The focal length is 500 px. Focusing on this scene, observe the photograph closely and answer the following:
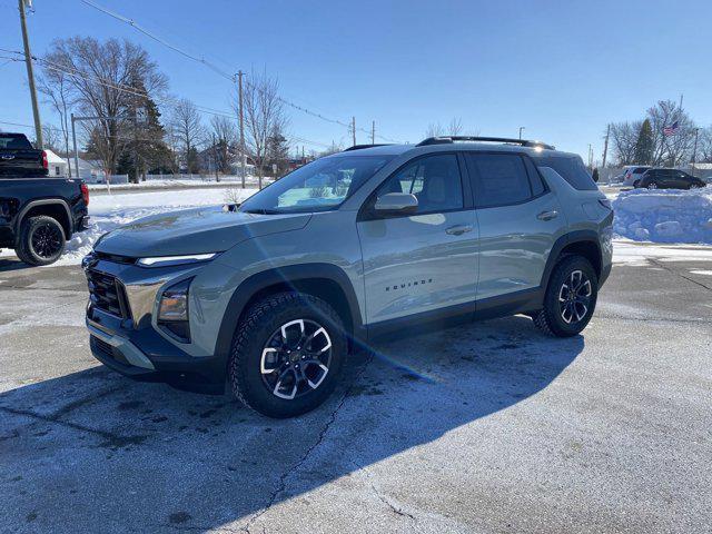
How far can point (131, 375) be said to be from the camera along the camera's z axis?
2977 mm

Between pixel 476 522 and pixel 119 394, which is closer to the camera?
pixel 476 522

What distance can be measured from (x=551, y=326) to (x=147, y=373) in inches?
144

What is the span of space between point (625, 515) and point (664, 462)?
2.16ft

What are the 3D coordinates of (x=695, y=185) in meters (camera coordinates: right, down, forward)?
(23.31, -5.61, 34.19)

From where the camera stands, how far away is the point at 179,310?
2857mm

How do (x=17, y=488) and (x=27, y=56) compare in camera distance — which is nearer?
(x=17, y=488)

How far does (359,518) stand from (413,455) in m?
0.62

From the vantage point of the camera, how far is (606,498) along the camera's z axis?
8.16 feet

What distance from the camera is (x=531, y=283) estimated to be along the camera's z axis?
4.50 metres

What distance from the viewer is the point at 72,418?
3.28 metres

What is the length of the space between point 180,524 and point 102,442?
39.6 inches

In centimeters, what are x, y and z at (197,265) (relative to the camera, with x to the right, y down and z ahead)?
(-92, -1, 289)

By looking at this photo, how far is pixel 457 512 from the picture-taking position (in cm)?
238

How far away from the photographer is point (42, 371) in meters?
4.10

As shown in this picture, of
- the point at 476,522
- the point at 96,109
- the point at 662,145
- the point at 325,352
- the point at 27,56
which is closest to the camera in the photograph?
the point at 476,522

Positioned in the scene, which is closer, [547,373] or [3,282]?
[547,373]

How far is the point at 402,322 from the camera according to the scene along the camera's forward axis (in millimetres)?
3674

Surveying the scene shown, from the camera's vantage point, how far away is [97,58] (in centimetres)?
5388

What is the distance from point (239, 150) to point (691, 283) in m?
22.4

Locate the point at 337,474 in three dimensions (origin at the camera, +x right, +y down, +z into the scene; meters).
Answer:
(-0.10, 1.12, 2.69)

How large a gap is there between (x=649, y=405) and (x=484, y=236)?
169 centimetres

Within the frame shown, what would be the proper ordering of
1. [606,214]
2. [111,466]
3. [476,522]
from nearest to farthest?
[476,522] < [111,466] < [606,214]
